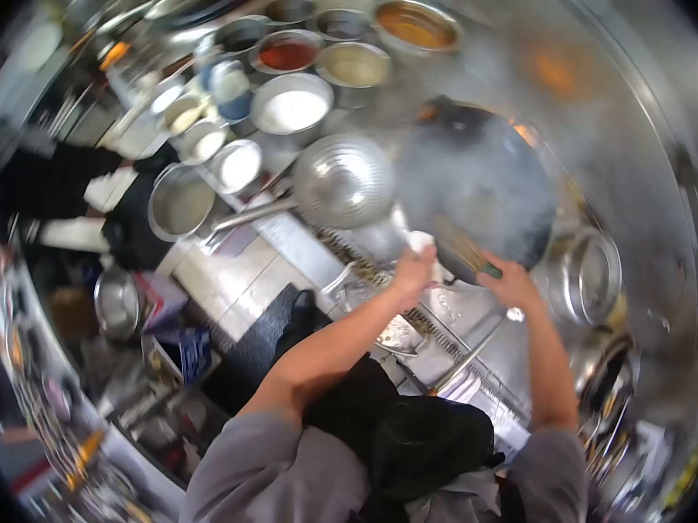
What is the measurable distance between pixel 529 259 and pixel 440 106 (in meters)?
0.455

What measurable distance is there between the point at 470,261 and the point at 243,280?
1.200 metres

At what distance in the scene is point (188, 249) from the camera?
1.329 meters

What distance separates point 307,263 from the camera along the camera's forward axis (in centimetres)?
62.4

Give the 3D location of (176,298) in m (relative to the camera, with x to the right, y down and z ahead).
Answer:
(-0.970, 0.210, 1.282)

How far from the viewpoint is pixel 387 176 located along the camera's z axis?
0.611m

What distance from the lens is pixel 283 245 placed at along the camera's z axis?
619 mm

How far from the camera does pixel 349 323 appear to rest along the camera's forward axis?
15.13 inches

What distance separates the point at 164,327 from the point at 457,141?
1.460 metres

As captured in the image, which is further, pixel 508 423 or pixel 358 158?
pixel 508 423

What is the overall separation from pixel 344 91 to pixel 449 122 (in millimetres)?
293

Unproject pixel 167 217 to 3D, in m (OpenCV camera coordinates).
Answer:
(-0.590, -0.141, 0.722)

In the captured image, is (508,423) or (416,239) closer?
(416,239)

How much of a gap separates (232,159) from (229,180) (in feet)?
0.159

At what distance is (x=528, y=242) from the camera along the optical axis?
562mm

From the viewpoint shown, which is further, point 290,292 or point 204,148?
point 290,292

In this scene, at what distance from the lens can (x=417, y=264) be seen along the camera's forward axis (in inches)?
17.71

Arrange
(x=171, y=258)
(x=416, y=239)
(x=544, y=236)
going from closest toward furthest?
1. (x=416, y=239)
2. (x=544, y=236)
3. (x=171, y=258)

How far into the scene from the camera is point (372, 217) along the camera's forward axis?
24.98 inches

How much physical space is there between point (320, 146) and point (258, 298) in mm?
1002

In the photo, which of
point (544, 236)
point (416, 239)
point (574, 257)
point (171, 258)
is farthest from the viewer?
point (171, 258)

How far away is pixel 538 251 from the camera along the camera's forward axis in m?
0.569

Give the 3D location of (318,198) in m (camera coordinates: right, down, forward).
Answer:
(-0.071, -0.147, 0.612)
